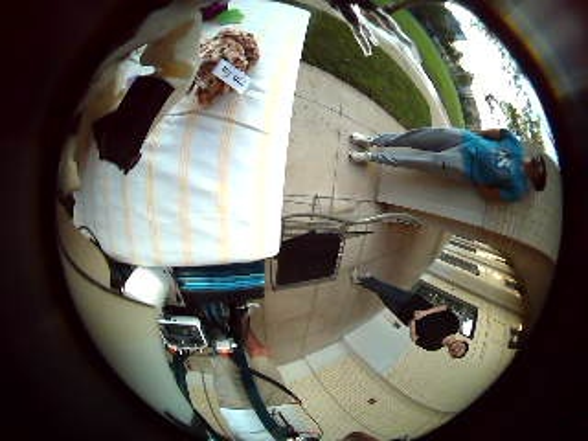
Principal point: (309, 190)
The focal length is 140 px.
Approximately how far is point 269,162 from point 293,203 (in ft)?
2.752

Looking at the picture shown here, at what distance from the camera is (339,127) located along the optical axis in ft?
3.768

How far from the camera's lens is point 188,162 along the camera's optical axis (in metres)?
0.164

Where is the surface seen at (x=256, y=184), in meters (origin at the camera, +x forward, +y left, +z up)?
(0.221, 0.084, 0.029)

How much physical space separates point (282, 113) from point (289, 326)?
1.956 metres

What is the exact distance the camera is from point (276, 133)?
0.222 meters

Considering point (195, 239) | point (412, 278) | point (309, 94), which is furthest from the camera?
point (412, 278)

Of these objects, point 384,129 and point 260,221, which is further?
point 384,129

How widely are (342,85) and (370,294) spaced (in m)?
3.022

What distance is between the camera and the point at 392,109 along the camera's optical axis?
56.48 inches

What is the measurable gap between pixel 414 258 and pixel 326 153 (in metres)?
3.308

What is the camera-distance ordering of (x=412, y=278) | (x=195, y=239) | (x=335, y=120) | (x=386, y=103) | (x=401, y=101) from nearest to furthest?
(x=195, y=239) → (x=335, y=120) → (x=386, y=103) → (x=401, y=101) → (x=412, y=278)

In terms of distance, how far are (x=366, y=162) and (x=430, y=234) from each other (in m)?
3.045

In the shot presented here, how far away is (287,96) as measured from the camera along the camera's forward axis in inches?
8.57

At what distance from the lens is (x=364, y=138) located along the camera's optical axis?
1.200m

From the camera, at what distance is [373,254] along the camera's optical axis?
1732mm

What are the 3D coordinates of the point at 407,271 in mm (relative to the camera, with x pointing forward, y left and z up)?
(2552, -2345, -1608)

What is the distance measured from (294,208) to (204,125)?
929 millimetres

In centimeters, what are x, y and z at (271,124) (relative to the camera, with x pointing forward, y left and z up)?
(21.5, 6.2, 13.5)

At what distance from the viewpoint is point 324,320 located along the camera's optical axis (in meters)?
1.548

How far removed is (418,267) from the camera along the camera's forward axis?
2887 millimetres

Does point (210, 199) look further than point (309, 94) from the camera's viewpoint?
No
